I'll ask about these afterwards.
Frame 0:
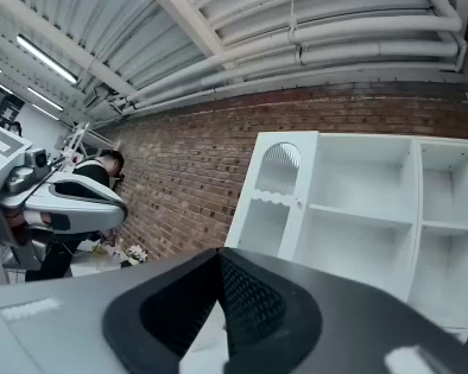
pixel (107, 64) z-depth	82 inches.
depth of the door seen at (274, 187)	31 inches.
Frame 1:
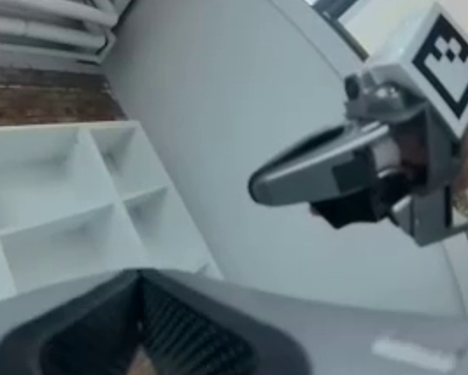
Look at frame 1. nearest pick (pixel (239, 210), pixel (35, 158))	Pixel (35, 158).
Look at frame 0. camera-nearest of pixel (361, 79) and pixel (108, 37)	Pixel (361, 79).
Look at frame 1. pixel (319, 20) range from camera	39 inches.
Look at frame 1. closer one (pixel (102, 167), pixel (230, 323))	Pixel (230, 323).
